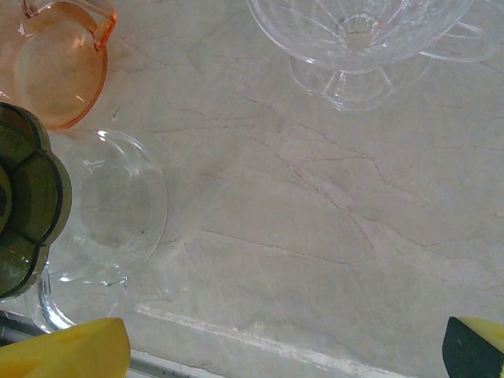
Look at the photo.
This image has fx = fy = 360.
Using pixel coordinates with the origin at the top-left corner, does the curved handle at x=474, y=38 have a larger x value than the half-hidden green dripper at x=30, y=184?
Yes.
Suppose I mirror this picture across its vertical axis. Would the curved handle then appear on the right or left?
Left.
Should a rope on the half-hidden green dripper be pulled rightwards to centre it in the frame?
Yes.
